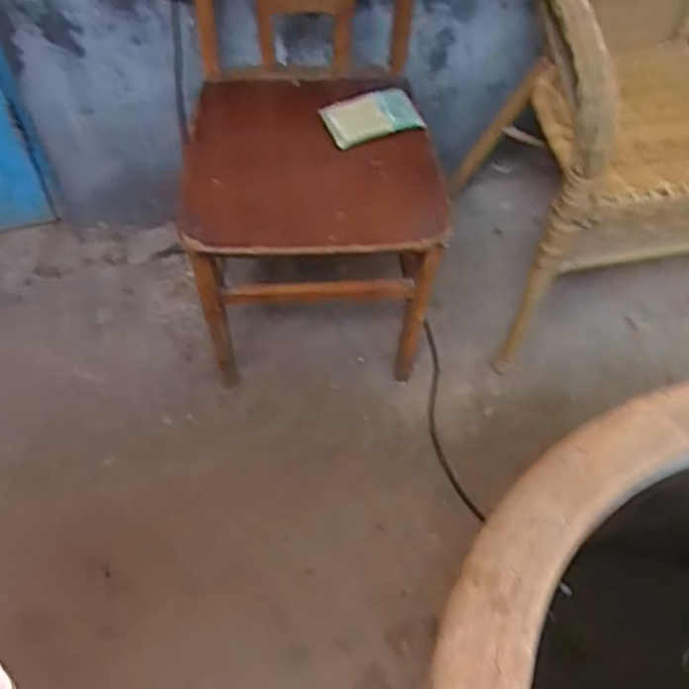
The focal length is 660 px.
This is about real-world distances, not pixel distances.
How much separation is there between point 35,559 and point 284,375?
48.9cm

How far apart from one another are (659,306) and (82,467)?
116.8 centimetres

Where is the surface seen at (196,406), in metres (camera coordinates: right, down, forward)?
(-0.259, 0.108, 1.160)

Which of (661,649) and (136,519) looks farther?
(136,519)

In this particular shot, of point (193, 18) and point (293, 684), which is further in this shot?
point (193, 18)

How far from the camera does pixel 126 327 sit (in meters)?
1.257

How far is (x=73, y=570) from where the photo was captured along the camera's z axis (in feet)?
3.247

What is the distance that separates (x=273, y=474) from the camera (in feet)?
3.627

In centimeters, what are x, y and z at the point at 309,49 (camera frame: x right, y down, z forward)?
(-5.8, -49.0, 110.3)

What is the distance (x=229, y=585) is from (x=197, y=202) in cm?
57.3

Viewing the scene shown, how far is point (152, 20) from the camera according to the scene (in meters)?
1.058

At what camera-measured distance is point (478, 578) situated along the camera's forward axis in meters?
0.463

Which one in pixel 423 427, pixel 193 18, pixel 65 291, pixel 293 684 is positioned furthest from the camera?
pixel 65 291

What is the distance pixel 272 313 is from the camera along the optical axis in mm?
1250

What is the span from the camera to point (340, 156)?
1.025m

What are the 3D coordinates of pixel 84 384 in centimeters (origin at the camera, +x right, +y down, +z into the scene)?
(-46.4, 7.2, 118.4)

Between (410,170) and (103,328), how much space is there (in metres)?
0.647

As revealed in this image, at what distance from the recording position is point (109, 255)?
1.355 metres

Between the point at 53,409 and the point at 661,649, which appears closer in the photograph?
the point at 661,649

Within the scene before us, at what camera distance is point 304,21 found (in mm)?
1046

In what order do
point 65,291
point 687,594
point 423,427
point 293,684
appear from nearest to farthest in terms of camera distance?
point 687,594, point 293,684, point 423,427, point 65,291

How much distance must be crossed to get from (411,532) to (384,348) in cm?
34.2

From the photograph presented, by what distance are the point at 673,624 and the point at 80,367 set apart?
3.264 ft
